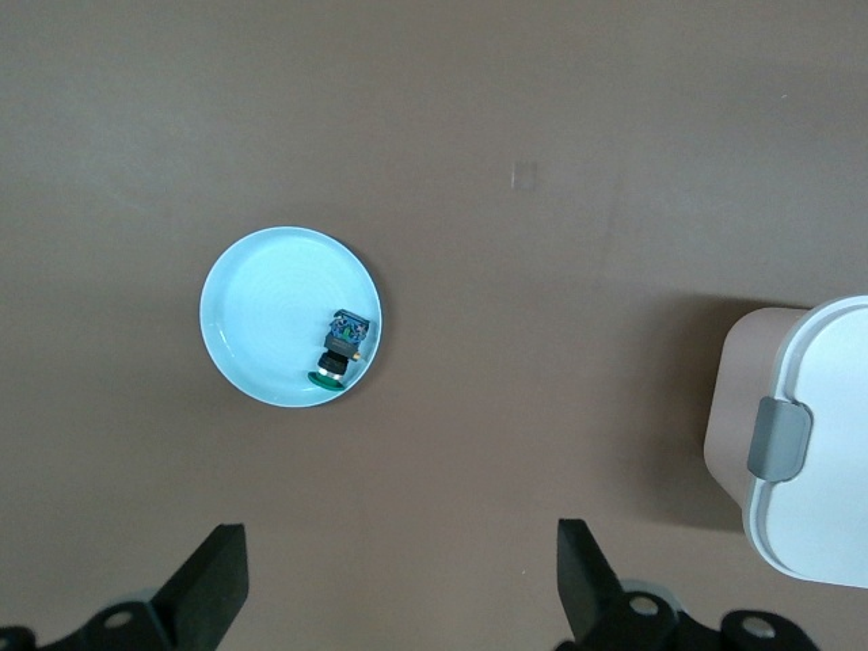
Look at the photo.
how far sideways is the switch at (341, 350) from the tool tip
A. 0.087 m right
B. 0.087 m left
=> B.
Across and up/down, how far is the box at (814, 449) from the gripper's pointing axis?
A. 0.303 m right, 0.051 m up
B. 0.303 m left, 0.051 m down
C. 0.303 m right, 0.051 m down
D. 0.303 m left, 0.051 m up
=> C.
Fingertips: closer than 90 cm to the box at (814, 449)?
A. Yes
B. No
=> A.
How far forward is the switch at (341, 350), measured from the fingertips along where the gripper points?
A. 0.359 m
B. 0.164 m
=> A.
